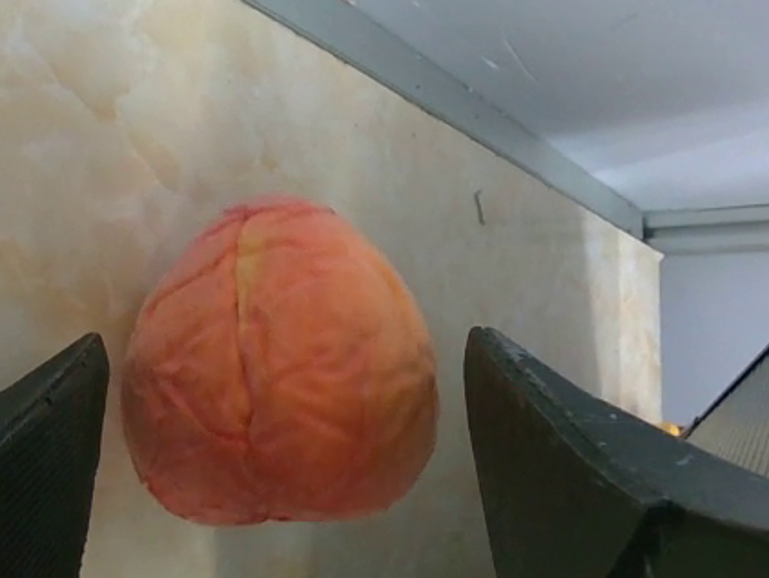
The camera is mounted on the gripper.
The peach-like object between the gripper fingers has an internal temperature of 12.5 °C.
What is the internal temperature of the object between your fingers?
12.5 °C

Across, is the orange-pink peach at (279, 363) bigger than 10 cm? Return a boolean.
False

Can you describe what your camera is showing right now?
A wrinkled, orange-pink, peach-like object sits between my two dark gripper fingers on a glossy cream and tan marbled surface. A grey strip runs along the far edge of that surface, with a pale, smooth area beyond it.

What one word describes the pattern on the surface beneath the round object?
Marbled

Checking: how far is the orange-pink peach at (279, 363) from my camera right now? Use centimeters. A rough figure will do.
~13 cm.

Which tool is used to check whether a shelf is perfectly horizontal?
A spirit level

